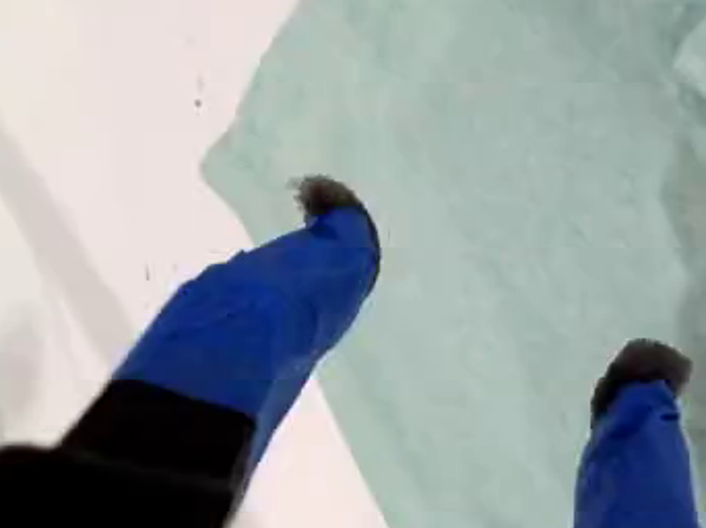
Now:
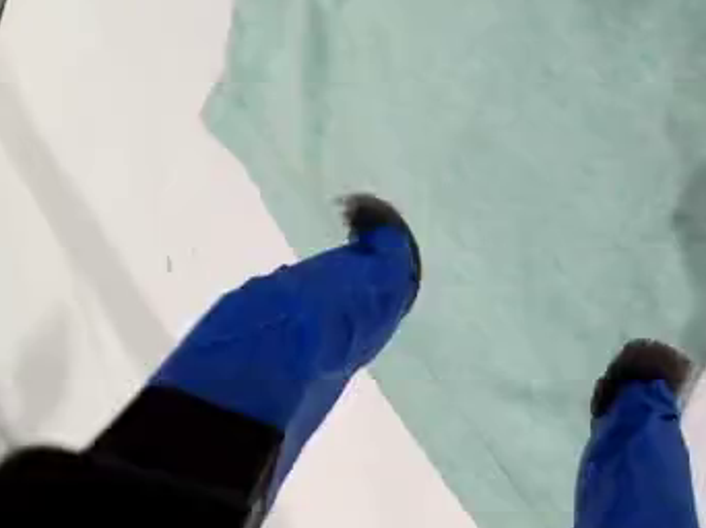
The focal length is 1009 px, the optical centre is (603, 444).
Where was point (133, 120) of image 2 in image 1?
[111, 127]
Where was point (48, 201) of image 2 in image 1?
[16, 198]
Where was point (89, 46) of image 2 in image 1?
[65, 46]
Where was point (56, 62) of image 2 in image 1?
[28, 59]
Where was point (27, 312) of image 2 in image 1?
out of view
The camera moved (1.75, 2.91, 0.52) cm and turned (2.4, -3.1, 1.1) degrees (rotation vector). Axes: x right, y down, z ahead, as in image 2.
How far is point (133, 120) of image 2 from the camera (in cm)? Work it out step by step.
Match in image 1: (111, 127)
Lens distortion: small
Without the rotation = (111, 127) rotated by (-2.4, 3.1, -1.1) degrees = (177, 189)
Parallax in y = 189 − 120 = 69 px
Pixels from centre = 189 − 444 = -255 px
Depth = (focal length × move down − pixels from centre × move ahead) / parallax = (1009 × 2.91 − (-255) × 0.52) / 69 = (2936.19 − (-132.6)) / 69 = 3068.79 / 69 = 44.5 cm
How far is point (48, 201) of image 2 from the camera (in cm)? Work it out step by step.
Match in image 1: (16, 198)
Lens distortion: too large to triangulate
Depth by eye ≈ 51.4 cm
